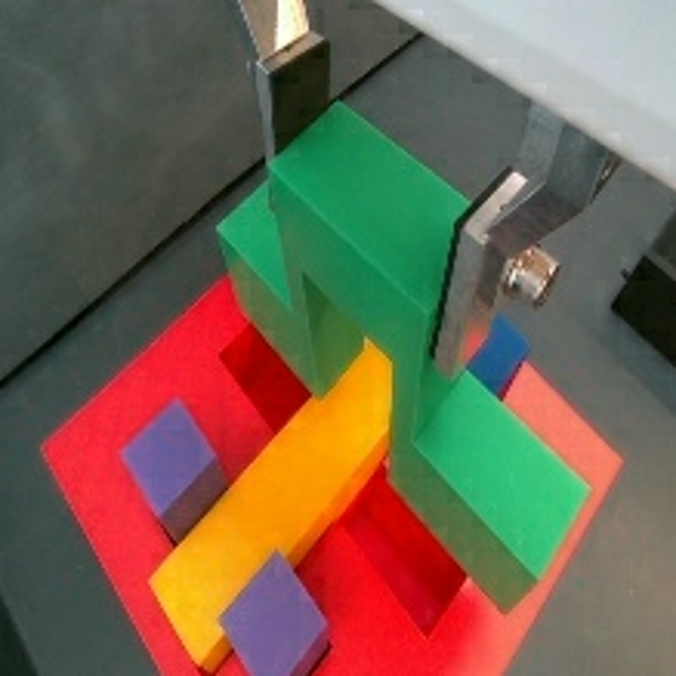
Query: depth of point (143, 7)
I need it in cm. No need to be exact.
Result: approx. 36 cm
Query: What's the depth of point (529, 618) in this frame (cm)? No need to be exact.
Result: approx. 23 cm
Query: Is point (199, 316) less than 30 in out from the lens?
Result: yes
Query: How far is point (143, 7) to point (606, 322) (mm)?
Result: approx. 390 mm
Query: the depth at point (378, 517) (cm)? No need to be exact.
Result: approx. 29 cm
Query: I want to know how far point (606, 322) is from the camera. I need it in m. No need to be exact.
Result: approx. 0.37 m
